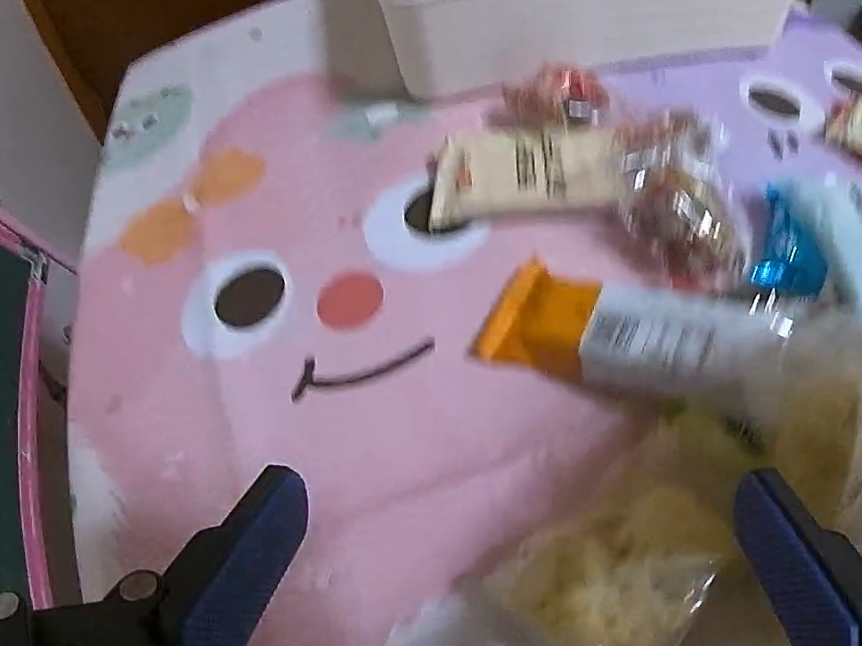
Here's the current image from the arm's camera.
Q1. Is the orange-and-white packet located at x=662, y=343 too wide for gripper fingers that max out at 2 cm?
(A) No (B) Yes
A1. B

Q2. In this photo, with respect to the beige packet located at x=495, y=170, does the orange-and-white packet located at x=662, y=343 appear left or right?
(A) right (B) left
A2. A

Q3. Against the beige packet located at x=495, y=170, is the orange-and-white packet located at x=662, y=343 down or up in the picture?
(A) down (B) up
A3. A

